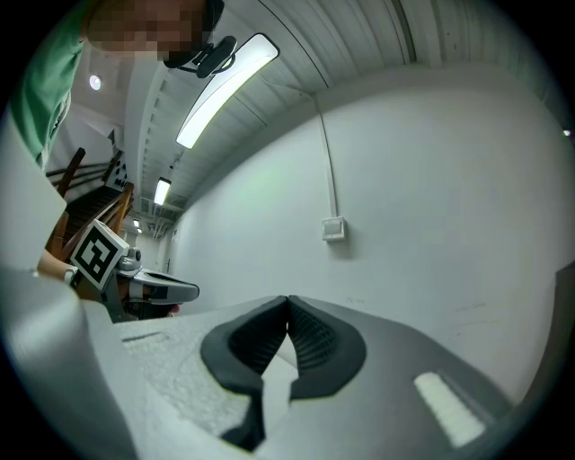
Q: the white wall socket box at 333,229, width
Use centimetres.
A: 8.6 cm
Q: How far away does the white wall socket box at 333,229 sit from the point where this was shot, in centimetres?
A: 50.4 cm
